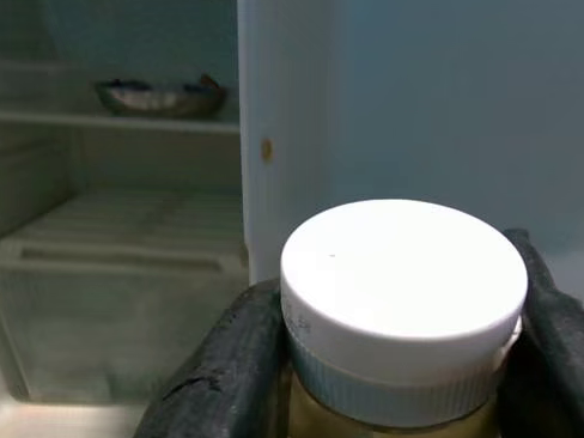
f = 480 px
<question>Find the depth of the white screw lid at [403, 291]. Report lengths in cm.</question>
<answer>The estimated depth of the white screw lid at [403, 291] from the camera is 6.8 cm.</answer>
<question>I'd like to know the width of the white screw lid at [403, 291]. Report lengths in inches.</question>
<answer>The estimated width of the white screw lid at [403, 291] is 1.3 in.</answer>
